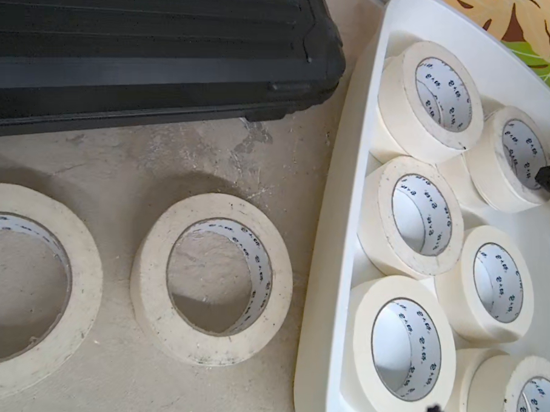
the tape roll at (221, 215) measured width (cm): 11.7
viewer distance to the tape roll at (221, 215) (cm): 30.6
